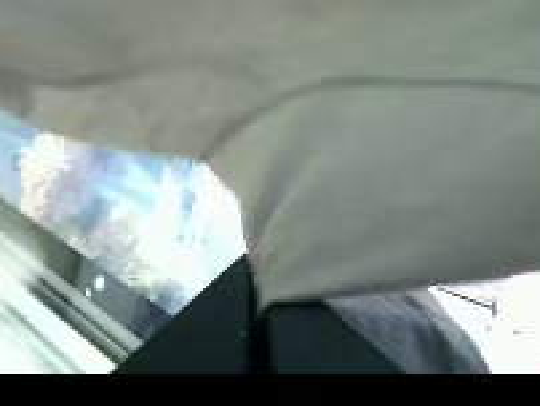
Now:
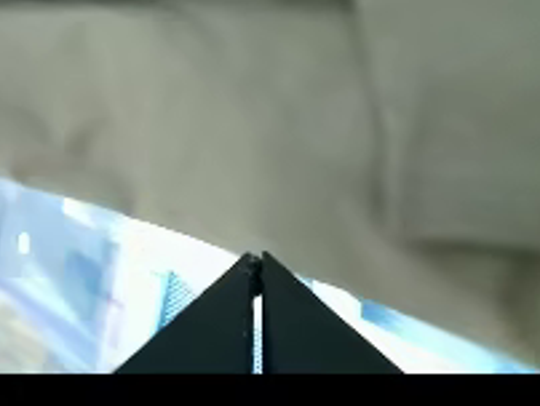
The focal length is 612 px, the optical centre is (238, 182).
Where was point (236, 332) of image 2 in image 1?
on the gripper
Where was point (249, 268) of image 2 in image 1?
on the gripper
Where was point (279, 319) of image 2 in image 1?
on the gripper
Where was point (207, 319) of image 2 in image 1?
on the gripper
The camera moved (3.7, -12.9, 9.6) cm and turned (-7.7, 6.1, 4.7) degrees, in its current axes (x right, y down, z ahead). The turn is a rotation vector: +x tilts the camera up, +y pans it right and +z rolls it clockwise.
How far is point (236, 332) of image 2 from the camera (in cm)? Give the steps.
In image 1: it moves with the camera, so can't triangulate
Depth ≈ 11.7 cm
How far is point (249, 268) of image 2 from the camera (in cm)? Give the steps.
In image 1: it moves with the camera, so can't triangulate
Depth ≈ 15.2 cm
